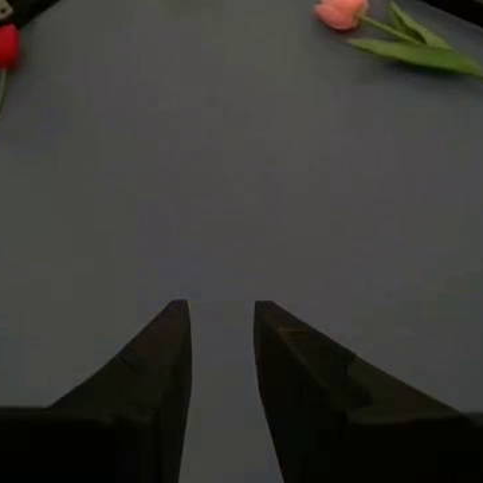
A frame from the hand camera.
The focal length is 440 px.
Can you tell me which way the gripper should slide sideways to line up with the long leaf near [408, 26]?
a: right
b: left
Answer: a
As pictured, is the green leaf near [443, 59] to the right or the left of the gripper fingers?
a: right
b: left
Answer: a
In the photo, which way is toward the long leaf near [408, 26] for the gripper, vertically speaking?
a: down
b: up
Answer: b
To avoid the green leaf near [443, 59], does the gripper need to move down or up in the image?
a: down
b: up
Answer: a
